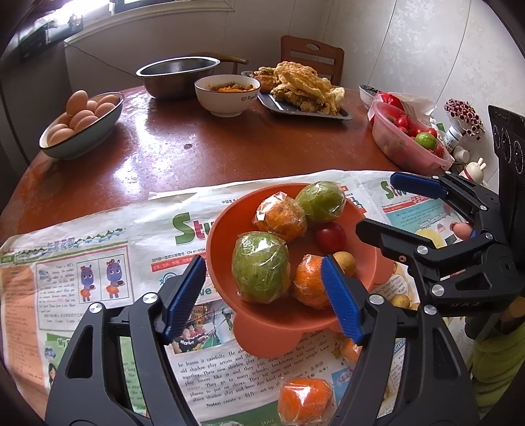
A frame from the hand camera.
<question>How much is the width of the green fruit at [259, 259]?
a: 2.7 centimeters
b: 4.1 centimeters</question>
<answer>b: 4.1 centimeters</answer>
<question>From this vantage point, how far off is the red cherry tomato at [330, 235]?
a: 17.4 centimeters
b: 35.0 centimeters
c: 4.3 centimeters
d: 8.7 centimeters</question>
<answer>a: 17.4 centimeters</answer>
